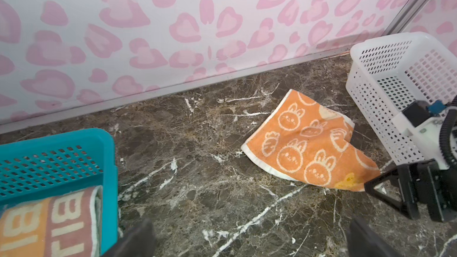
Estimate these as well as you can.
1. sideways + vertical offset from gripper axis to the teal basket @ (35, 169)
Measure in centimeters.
Left: 31.7 cm and down: 11.4 cm.
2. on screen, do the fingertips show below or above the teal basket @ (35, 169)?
Below.
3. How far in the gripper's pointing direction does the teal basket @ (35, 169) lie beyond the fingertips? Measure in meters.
Roughly 0.176 m.
